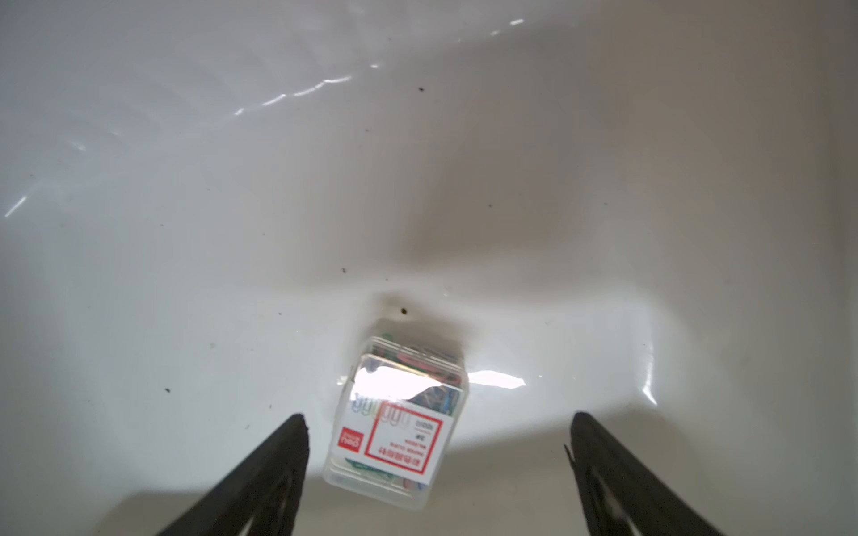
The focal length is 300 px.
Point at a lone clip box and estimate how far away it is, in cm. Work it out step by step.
Position in the image: (400, 417)
Opposite edges: (339, 402), (449, 438)
Span in pixels = √((449 − 339)² + (438 − 402)²) = 116 px
Real span ≈ 5.3 cm
Distance from the camera = focal length × real span / span in pixels = 300 × 5.3 / 116 = 13.7 cm
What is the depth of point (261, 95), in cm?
13.4
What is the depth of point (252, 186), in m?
0.145
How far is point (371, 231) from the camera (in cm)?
14.5
